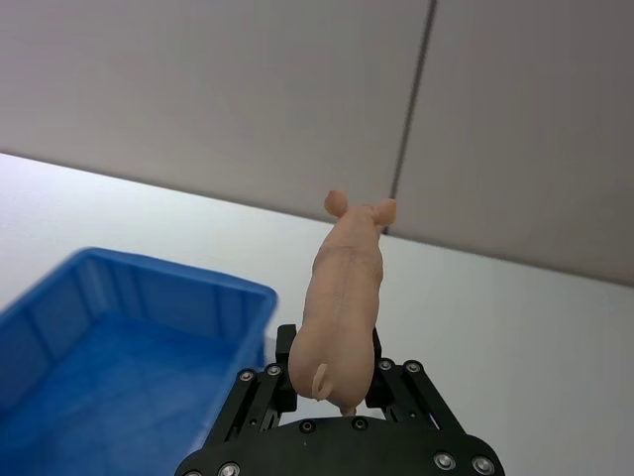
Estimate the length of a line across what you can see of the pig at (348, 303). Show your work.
Physical size: about 2.8 cm
Endpoints: (306, 296), (378, 309)
Apparent size = sqrt((378 - 306)^2 + (309 - 296)^2) = 73 px
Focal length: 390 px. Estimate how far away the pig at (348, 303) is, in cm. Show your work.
Distance = focal length * physical size / apparent size = 390 * 2.8 / 73 = 15.0 cm
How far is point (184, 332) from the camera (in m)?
0.350
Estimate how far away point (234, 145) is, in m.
0.514
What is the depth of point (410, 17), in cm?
38.2
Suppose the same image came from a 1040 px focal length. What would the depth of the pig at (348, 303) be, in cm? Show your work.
Distance = focal length * physical size / apparent size = 1040 * 2.8 / 73 = 39.9 cm
